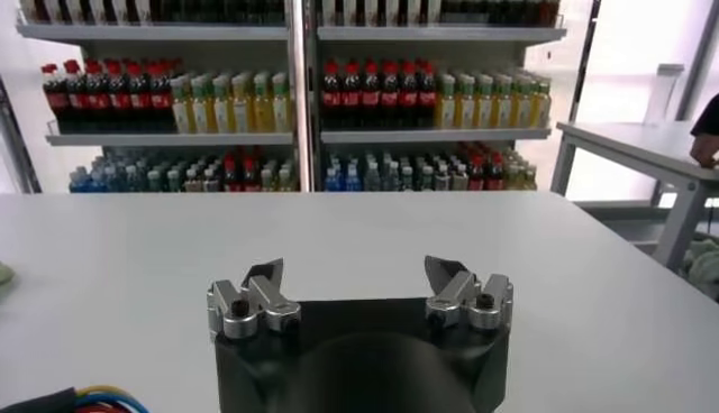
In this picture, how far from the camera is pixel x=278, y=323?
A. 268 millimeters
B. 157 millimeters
B
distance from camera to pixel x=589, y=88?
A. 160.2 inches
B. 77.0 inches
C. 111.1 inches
B
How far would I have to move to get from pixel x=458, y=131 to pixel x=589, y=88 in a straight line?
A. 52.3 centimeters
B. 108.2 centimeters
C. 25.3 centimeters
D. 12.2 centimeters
B
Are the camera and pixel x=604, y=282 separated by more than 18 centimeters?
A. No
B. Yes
B
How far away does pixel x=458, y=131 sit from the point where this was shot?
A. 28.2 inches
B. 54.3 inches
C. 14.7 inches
B
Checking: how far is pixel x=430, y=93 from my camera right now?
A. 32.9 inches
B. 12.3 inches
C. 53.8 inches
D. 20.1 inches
C
